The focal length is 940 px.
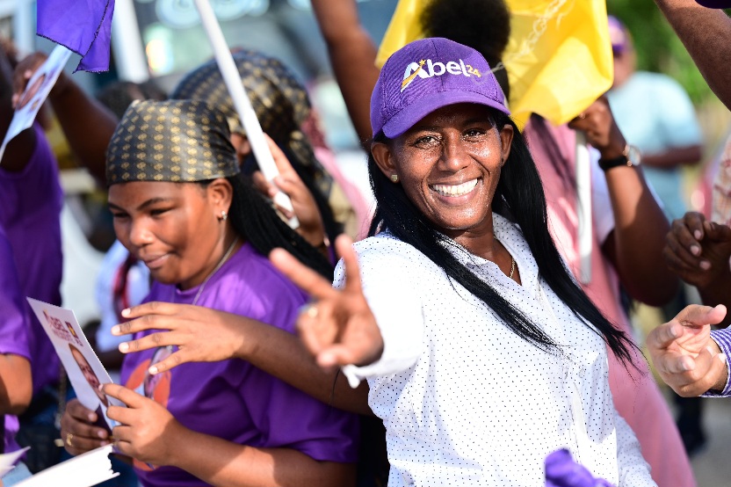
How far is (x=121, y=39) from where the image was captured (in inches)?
262

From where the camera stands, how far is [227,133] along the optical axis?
2.71 metres

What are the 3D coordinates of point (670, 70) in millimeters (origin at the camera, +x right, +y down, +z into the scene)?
(2994, -1693, 9258)

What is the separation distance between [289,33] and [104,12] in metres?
4.69

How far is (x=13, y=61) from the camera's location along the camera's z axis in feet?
12.0

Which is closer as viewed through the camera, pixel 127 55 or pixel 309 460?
pixel 309 460

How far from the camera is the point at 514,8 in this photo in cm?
282

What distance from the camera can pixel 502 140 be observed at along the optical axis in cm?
219

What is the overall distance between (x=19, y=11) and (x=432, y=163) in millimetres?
5593

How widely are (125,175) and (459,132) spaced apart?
38.3 inches

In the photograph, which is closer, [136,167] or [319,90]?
[136,167]

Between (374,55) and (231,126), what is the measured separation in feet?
1.74

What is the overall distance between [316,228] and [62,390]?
3.25 ft

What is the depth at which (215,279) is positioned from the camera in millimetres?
2604

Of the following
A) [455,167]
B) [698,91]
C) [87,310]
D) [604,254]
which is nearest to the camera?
[455,167]

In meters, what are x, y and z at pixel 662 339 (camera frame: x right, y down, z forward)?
(0.58, 0.19, 1.83)

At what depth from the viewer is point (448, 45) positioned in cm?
209

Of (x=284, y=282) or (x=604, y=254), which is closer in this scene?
(x=284, y=282)

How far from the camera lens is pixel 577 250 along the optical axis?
2857 millimetres

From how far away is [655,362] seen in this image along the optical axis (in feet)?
6.20

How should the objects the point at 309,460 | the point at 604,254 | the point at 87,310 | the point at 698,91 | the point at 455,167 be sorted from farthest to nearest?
1. the point at 698,91
2. the point at 87,310
3. the point at 604,254
4. the point at 309,460
5. the point at 455,167

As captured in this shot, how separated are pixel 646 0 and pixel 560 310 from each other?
8159 millimetres

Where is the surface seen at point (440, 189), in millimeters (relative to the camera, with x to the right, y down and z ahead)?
(163, -117, 2051)
